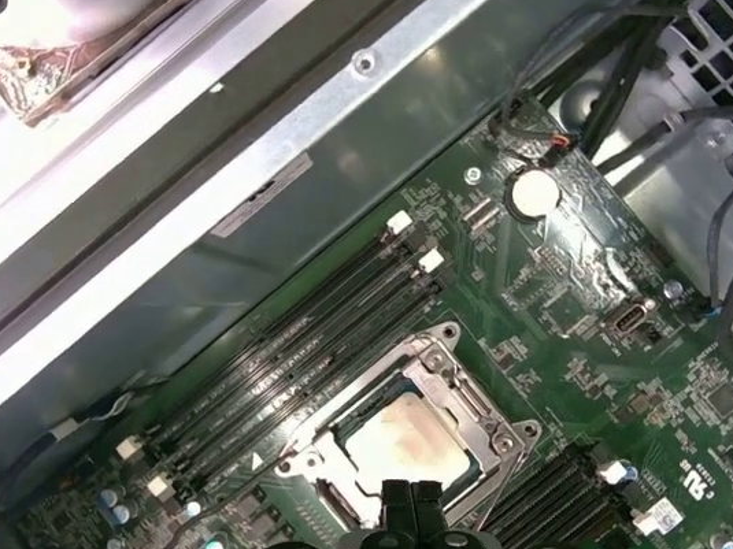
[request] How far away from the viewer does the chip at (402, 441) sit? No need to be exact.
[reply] Depth: 23 centimeters.
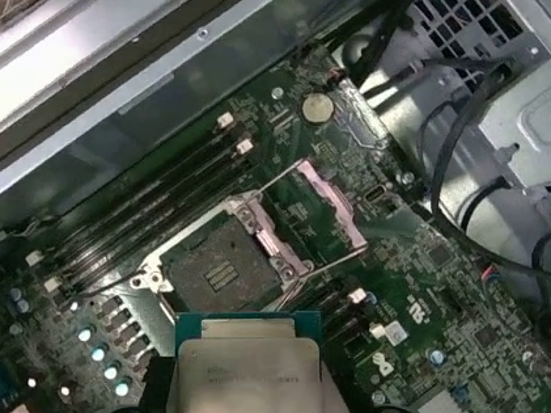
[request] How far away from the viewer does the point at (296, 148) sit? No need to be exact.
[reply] Depth: 34 centimeters.
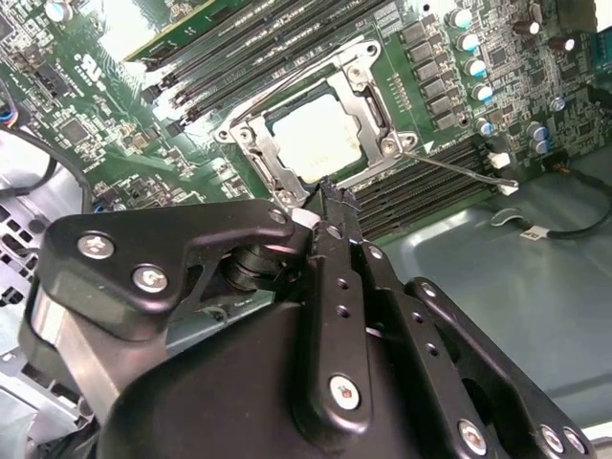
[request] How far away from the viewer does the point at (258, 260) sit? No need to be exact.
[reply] Depth: 11 centimeters.
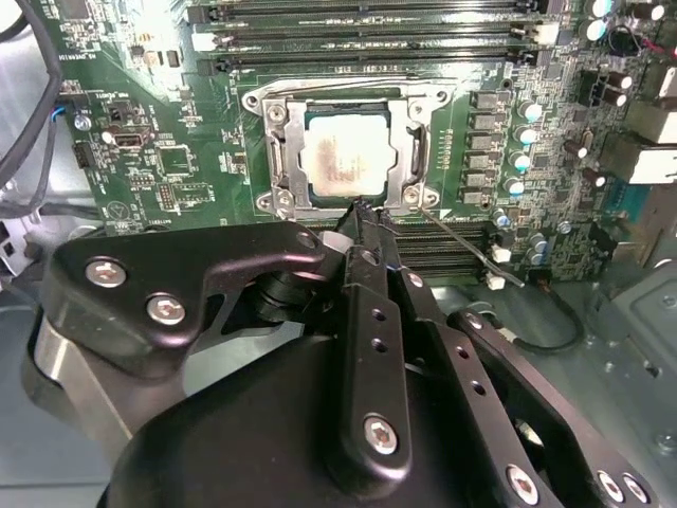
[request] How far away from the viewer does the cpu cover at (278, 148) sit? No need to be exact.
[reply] Depth: 21 centimeters.
